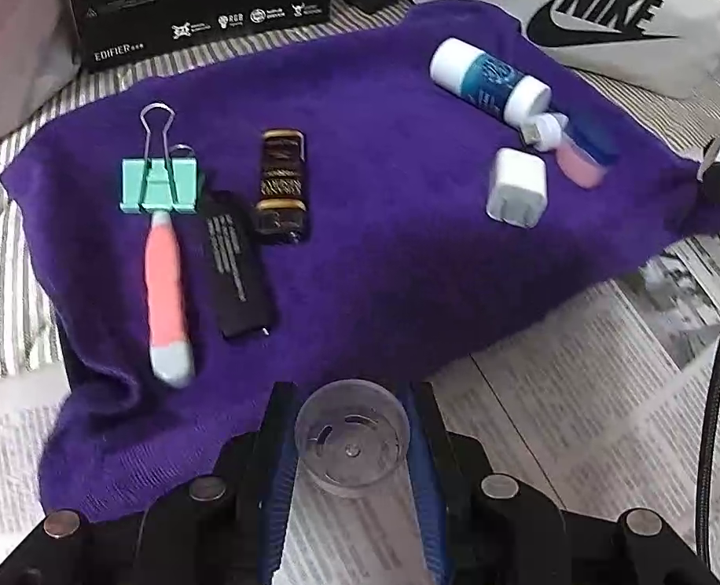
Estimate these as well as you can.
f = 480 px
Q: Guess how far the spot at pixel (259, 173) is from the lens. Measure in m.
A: 0.249 m.
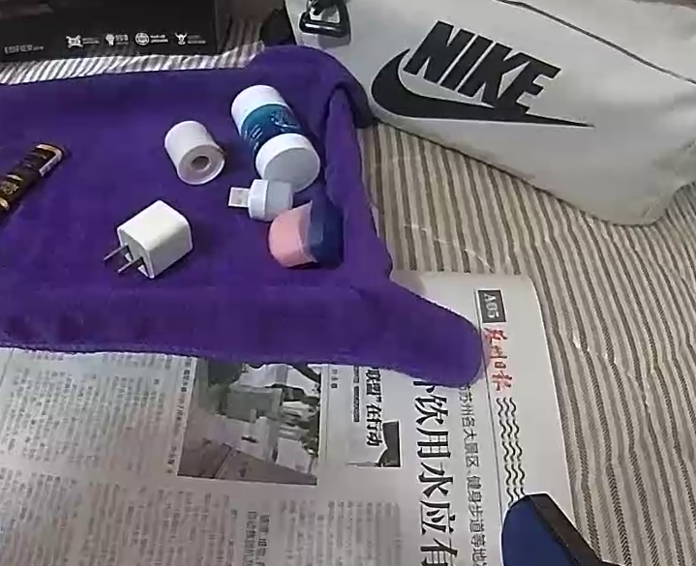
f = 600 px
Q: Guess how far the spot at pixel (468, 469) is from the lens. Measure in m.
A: 0.252 m.
